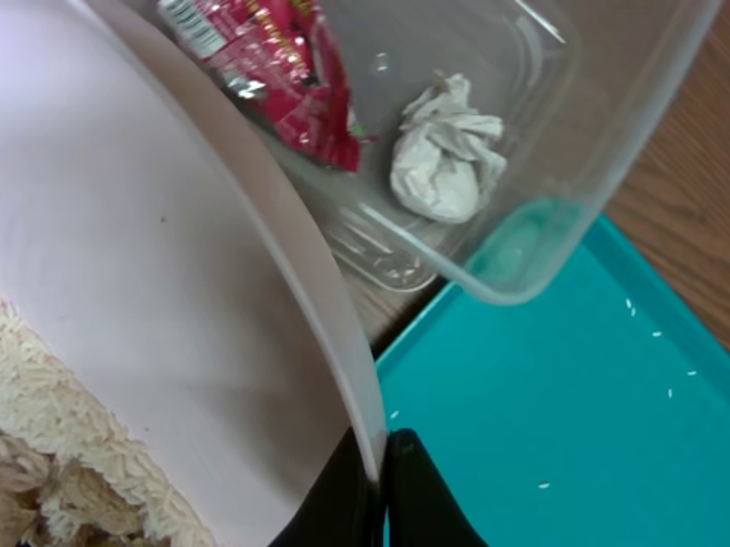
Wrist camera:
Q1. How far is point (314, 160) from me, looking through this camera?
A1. Close to 26.3 cm.

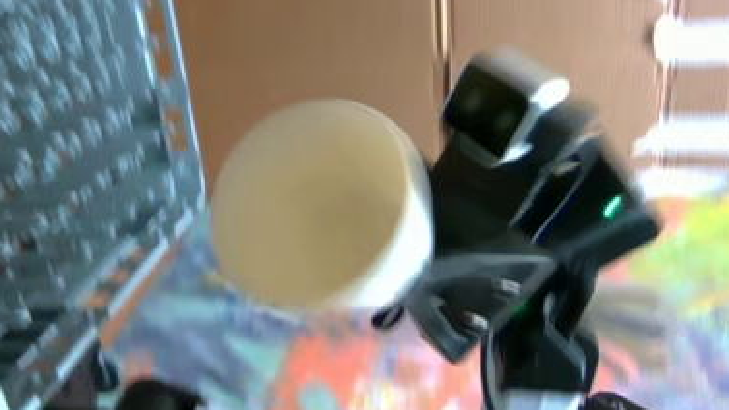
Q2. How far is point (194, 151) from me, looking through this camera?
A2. Close to 81.2 cm.

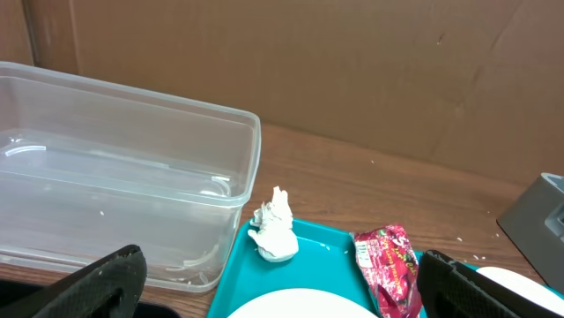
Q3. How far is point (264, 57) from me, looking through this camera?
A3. Close to 56.3 cm.

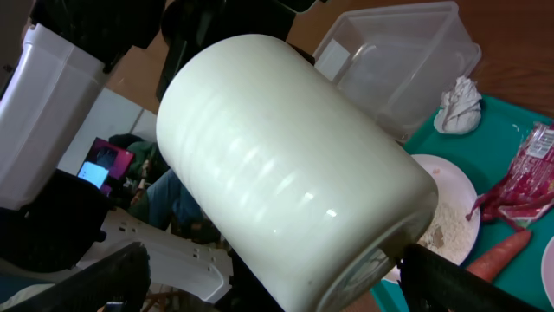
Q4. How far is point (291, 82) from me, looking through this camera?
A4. Close to 8.5 cm.

